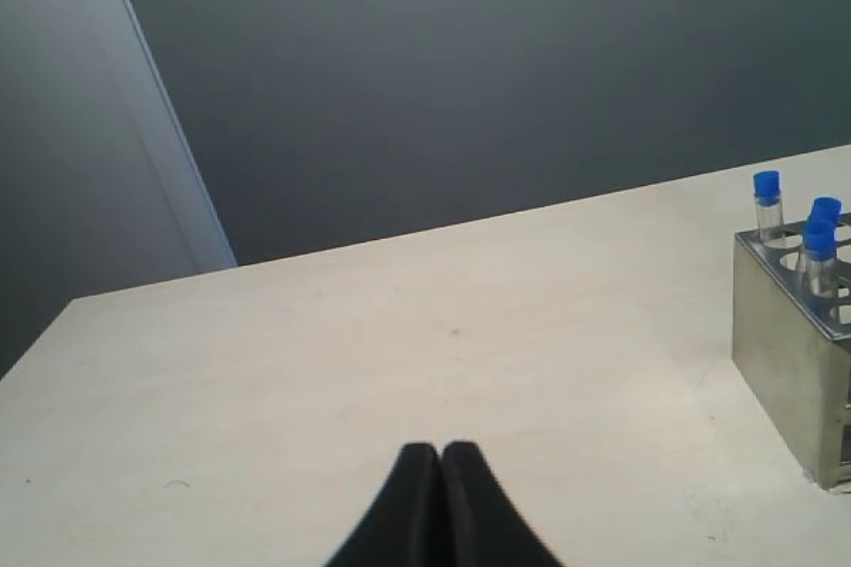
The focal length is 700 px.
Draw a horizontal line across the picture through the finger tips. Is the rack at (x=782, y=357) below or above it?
above
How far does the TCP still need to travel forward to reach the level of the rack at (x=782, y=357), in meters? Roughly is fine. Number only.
0.23
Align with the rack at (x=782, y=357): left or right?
right
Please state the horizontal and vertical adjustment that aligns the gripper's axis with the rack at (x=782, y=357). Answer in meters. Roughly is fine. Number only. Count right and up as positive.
0.18, -0.08
